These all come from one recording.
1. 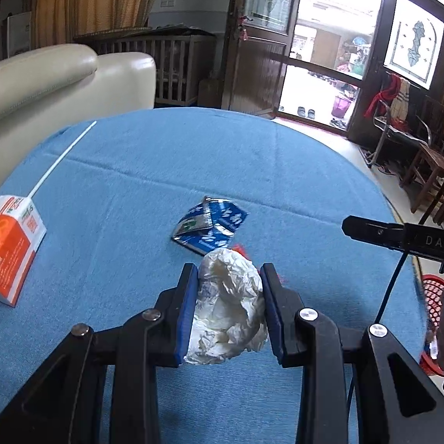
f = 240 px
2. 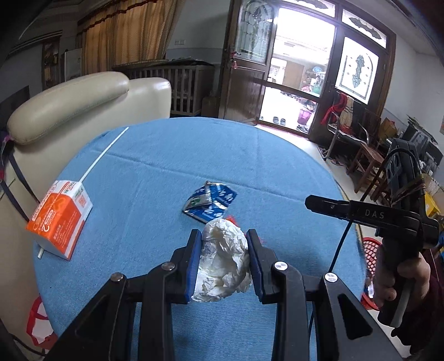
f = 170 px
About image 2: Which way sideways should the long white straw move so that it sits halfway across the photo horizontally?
Right
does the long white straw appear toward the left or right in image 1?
Left
